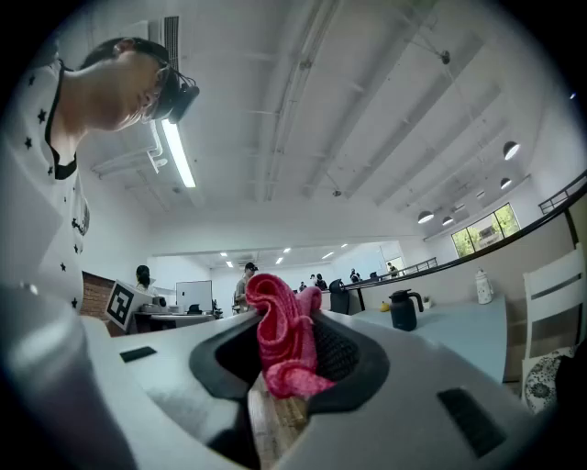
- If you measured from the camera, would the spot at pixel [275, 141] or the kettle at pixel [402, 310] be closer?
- the kettle at pixel [402, 310]
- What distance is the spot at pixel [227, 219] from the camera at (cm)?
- about 301.7cm
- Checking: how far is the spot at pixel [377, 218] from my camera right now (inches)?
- about 181.6in
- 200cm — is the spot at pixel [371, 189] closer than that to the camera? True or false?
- false
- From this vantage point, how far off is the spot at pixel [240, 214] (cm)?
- about 314.5cm
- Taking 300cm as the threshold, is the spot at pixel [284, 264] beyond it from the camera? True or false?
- true
